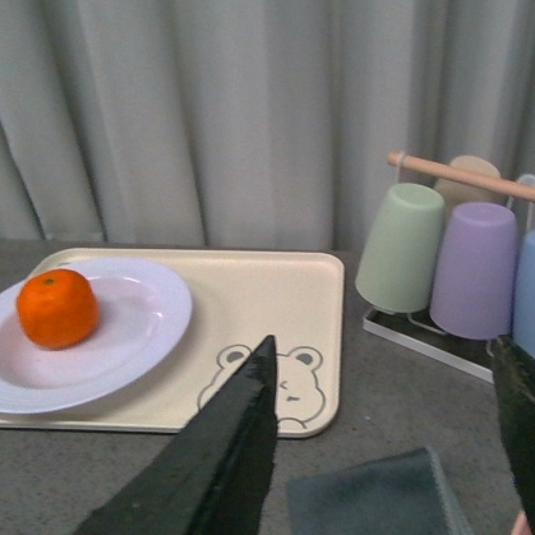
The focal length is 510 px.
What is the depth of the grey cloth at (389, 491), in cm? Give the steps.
Physical size ~ 12.2 cm
Edges: (287, 491), (452, 491)
Size in the image = 452 - 287 = 165 px
Distance = focal length * physical size / size in the image = 510 * 12.2 / 165 = 37.7 cm
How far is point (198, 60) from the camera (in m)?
0.581
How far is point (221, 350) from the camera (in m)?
0.526
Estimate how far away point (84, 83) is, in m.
0.596
